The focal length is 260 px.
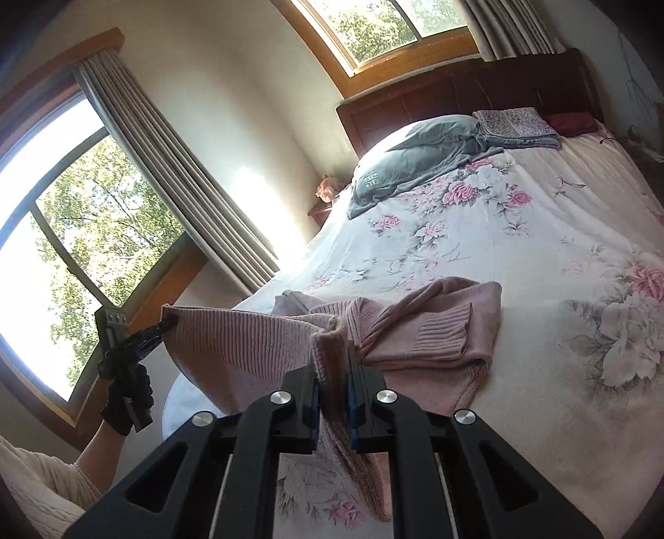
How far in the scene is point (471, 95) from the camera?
1009 mm

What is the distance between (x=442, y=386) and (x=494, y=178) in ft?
2.728

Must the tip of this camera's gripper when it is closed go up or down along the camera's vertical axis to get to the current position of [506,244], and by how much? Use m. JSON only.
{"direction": "up", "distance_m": 0.130}

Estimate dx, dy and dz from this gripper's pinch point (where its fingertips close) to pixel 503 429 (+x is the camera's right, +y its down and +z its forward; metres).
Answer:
(0.162, 0.105, 0.042)

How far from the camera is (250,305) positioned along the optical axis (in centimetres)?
86.1

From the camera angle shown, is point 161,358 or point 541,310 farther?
point 161,358

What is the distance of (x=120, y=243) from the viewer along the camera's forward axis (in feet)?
3.329

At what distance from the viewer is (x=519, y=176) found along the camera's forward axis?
2.157 feet

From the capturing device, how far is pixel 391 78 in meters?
1.226

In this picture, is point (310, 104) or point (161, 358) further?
point (310, 104)

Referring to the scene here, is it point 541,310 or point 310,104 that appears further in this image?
point 310,104

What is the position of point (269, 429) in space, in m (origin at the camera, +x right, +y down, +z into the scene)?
(-0.018, 0.044, 0.064)

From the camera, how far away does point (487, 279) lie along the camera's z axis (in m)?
0.487

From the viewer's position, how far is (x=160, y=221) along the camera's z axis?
119.6cm

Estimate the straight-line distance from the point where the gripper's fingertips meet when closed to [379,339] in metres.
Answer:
0.239

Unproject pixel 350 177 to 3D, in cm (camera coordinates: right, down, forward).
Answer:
(15.2, -86.2, 198.7)

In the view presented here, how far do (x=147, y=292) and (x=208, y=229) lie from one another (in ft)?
1.579

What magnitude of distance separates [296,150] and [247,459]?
2222mm

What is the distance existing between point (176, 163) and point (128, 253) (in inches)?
21.79

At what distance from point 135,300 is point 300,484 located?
1286 millimetres

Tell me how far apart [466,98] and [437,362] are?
1.552 meters

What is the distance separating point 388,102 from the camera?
1.316 m

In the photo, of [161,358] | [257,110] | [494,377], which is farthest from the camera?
[257,110]

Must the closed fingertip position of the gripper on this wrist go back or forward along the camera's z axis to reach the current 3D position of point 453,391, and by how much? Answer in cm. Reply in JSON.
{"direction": "forward", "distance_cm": 10.3}

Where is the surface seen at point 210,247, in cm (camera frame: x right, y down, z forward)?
(-64.9, -18.2, 123.8)

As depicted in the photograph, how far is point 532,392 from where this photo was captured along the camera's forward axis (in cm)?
18.2

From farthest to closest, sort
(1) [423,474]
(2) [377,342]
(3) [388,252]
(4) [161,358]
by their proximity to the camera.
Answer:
(4) [161,358]
(3) [388,252]
(2) [377,342]
(1) [423,474]
